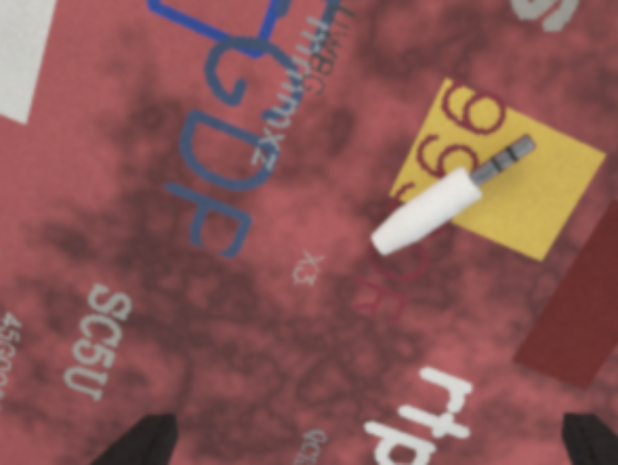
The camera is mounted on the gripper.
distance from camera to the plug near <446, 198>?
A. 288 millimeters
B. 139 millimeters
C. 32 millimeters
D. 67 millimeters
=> B
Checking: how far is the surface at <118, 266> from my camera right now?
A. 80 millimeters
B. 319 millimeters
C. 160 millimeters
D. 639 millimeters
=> C
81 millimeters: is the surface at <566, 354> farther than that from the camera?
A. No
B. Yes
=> B
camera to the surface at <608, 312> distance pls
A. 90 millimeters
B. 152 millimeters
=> B
